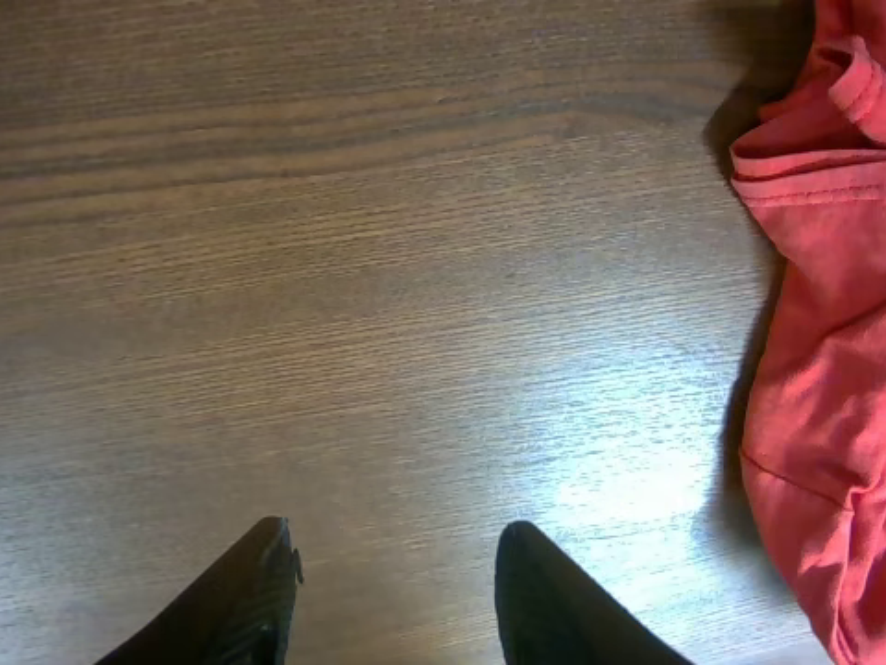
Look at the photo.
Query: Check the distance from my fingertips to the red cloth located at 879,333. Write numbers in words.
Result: twenty-four centimetres
